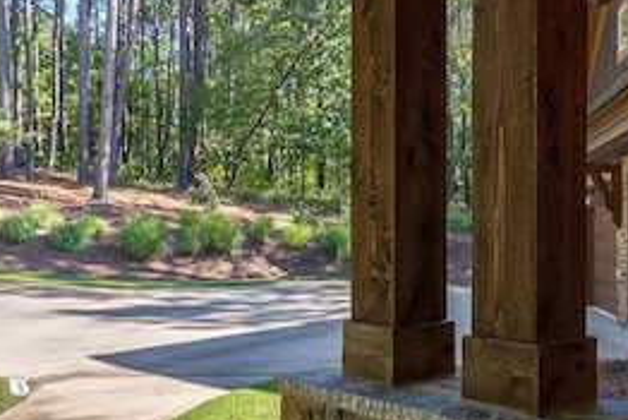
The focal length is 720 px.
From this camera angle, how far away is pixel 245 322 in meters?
9.95

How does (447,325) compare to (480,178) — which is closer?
(480,178)

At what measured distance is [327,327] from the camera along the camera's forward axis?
9.36 meters

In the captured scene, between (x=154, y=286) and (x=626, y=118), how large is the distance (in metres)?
8.84

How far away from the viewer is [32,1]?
27678mm

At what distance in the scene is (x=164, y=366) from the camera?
7190 mm

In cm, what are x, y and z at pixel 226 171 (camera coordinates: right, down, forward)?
(-268, -123, 2416)

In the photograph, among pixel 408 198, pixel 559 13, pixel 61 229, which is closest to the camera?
pixel 559 13

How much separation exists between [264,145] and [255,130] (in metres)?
0.76

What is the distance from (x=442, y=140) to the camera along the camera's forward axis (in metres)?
2.34

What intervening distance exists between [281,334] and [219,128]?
50.5 feet

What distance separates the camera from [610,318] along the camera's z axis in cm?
1001

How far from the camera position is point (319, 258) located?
56.2 ft

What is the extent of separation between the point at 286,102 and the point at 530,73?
21198 millimetres

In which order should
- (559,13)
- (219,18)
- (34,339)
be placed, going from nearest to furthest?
(559,13), (34,339), (219,18)

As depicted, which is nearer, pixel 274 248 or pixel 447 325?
pixel 447 325

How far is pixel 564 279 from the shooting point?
6.15ft

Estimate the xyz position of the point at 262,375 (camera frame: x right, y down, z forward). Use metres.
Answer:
(-0.43, 1.50, 6.66)

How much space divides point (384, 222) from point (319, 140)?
1965 centimetres

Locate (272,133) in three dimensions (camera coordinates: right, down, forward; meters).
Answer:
(-1.20, -2.44, 23.55)

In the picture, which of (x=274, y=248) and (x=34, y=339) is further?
(x=274, y=248)

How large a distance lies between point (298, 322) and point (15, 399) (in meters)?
4.40

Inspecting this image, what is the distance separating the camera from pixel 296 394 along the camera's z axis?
2.40 meters
